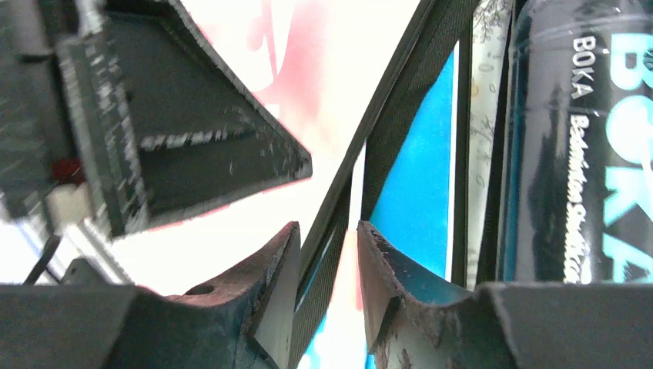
Question: Going by depth from the camera, is pixel [18, 304] the nearer one relative to pixel [529, 244]?
Answer: yes

Question: Less than 10cm between the lens and pixel [24, 153]?
Answer: yes

Question: Next: pixel [634, 171] or pixel [155, 57], which is closer to the camera? Tell me briefly.
Answer: That would be pixel [155, 57].

Question: Pixel [388, 264] is how far from pixel [18, 304]? Tell me briefly.
Answer: The distance is about 7.8cm.

